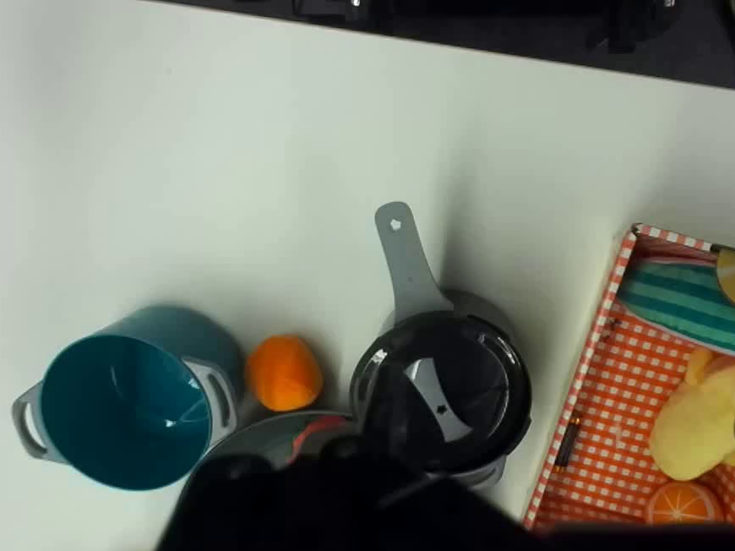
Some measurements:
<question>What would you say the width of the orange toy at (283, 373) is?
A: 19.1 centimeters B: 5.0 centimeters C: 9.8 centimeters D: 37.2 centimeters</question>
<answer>B</answer>
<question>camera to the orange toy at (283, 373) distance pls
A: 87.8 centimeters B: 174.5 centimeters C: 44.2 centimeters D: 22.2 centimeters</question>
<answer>C</answer>
